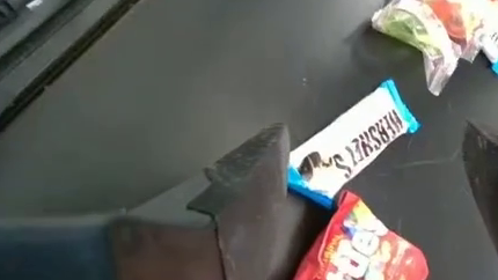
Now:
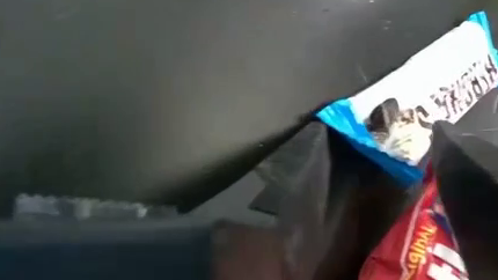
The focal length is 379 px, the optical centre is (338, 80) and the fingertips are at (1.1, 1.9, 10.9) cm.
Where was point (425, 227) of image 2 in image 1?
[336, 235]
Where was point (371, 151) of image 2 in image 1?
[300, 187]
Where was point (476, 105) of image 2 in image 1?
[388, 148]
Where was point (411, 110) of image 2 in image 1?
[330, 158]
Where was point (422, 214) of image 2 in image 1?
[334, 227]
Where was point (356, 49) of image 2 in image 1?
[294, 119]
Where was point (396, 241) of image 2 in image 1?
[319, 241]
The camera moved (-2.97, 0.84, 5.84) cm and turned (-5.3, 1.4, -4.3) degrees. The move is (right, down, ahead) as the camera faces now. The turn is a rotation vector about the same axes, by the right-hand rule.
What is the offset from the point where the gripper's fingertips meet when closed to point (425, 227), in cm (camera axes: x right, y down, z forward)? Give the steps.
Same point in image 1: (336, 235)
Lens distortion: small
Without the rotation = (336, 235) rotated by (5.3, -1.4, 4.3) degrees = (317, 195)
Disparity in x = 317 - 425 = -108 px
Pixels from centre = 317 - 338 = -21 px
Depth = (focal length * move right - pixels from centre * move ahead) / disparity = (379 * (-2.97) - (-21) * 5.84) / (-108) = (-1125.63 - (-122.64)) / (-108) = -1002.99 / (-108) = 9.3 cm
Right of the camera = (x - centre x) * depth / focal length = (425 - 338) * 9.3 / 379 = 2.1 cm
Down from the camera = (y - centre y) * depth / focal length = (227 - 80) * 9.3 / 379 = 3.6 cm
Offset = (right, down, depth) - fingertips = (2.1, 3.6, 9.3) - (1.1, 1.9, 10.9) = (1.0, 1.7, -1.6) cm
Between the fingers? maybe
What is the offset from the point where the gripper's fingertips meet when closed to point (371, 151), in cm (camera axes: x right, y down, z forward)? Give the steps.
Same point in image 1: (300, 187)
Lens distortion: small
Without the rotation = (300, 187) rotated by (5.3, -1.4, 4.3) degrees = (285, 147)
Disparity in x = 285 - 371 = -86 px
Pixels from centre = 285 - 338 = -53 px
Depth = (focal length * move right - pixels from centre * move ahead) / disparity = (379 * (-2.97) - (-53) * 5.84) / (-86) = (-1125.63 - (-309.52)) / (-86) = -816.11 / (-86) = 9.5 cm
Right of the camera = (x - centre x) * depth / focal length = (371 - 338) * 9.5 / 379 = 0.8 cm
Down from the camera = (y - centre y) * depth / focal length = (151 - 80) * 9.5 / 379 = 1.8 cm
Offset = (right, down, depth) - fingertips = (0.8, 1.8, 9.5) - (1.1, 1.9, 10.9) = (-0.3, -0.1, -1.4) cm
Between the fingers? yes
